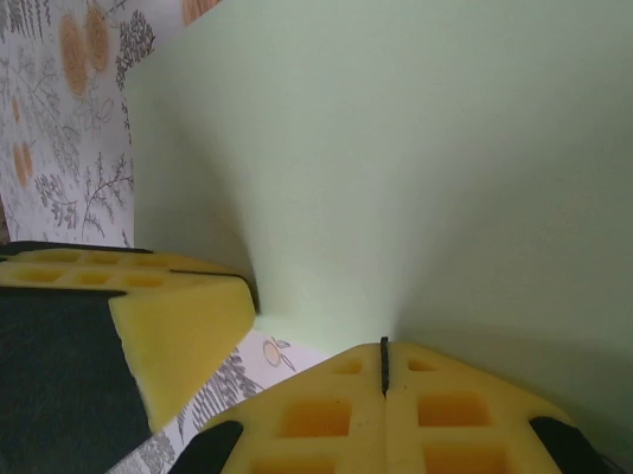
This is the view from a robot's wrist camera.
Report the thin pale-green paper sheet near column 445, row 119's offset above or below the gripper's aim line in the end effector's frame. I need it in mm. 48 millimeters up
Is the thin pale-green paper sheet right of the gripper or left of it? right
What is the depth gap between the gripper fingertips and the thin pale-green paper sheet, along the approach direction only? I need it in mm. 10 millimeters
